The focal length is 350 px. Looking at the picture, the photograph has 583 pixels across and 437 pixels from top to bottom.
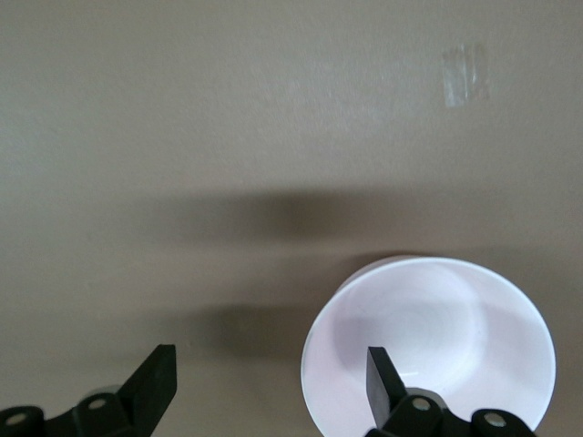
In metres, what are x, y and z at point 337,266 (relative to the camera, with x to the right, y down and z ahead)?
(0.025, 0.026, 0.208)

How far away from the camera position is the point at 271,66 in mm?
191

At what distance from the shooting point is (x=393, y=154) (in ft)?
0.637

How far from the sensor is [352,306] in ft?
0.679

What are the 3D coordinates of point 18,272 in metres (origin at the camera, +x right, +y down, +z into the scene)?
(-0.176, 0.032, 0.223)

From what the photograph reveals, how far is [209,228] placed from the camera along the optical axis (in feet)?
0.687

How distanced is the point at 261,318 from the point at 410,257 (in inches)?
3.76

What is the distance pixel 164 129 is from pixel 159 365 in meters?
0.129

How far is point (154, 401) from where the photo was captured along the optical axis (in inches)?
5.08

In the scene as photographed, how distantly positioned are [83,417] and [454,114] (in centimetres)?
20.5

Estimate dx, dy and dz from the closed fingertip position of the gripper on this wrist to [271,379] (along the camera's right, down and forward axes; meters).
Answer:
(-0.005, 0.038, 0.060)

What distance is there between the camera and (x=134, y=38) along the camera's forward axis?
193mm

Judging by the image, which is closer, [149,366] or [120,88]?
[149,366]

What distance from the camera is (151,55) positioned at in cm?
19.4

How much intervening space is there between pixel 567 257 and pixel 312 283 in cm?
14.5

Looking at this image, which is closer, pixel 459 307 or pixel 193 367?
pixel 459 307

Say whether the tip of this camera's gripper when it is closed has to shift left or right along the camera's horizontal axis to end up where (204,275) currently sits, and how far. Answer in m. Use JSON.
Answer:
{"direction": "left", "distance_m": 0.044}

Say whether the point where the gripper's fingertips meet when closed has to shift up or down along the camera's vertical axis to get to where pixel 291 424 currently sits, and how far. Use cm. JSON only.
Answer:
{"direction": "down", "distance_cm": 7.0}

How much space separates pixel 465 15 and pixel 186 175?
0.172 metres

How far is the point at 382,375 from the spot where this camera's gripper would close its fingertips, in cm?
5.8

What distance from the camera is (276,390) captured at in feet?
0.739

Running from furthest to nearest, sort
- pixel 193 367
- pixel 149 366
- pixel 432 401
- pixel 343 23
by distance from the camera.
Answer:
pixel 193 367
pixel 343 23
pixel 149 366
pixel 432 401

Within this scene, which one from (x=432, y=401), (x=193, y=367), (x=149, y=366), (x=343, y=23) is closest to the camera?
(x=432, y=401)

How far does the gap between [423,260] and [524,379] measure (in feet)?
0.278

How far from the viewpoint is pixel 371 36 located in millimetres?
184

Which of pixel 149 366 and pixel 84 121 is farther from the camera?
pixel 84 121

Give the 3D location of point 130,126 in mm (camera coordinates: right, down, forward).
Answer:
(-94, -55, 202)
